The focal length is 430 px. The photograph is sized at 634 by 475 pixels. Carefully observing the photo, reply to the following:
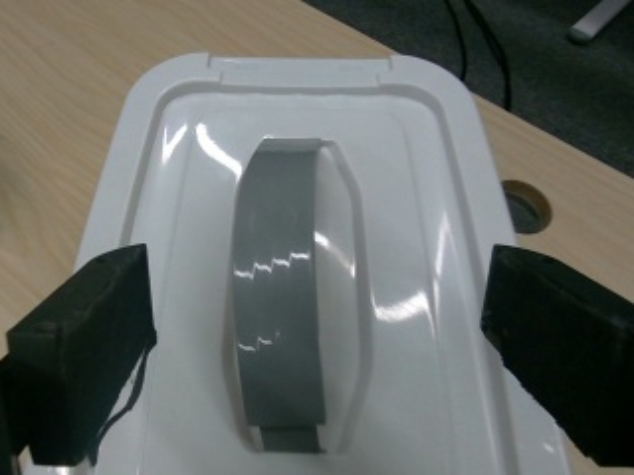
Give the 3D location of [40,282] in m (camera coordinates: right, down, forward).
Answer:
(-0.196, 0.032, 0.288)

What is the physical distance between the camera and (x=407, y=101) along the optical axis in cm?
22.0

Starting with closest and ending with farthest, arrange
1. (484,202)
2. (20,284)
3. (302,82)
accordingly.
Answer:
(484,202) → (302,82) → (20,284)

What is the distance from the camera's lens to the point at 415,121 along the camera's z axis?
0.709ft

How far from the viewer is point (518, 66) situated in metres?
1.374

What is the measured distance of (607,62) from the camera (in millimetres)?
1402

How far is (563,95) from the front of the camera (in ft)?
4.343

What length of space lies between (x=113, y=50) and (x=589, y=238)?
1.455 feet

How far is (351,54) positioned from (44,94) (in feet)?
0.947

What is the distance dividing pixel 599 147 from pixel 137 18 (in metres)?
1.254

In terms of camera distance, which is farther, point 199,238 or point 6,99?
point 6,99

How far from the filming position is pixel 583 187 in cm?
35.9

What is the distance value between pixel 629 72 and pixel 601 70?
8.2 centimetres

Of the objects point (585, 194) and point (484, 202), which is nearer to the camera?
point (484, 202)

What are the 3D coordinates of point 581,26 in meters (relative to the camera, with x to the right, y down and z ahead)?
(0.828, -0.664, 1.422)

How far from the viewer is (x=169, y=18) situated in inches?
16.87

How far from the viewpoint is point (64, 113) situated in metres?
0.360

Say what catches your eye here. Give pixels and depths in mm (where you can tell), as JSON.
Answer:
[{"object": "white lid", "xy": [417, 198], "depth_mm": 202}, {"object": "grey handle", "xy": [282, 297]}]
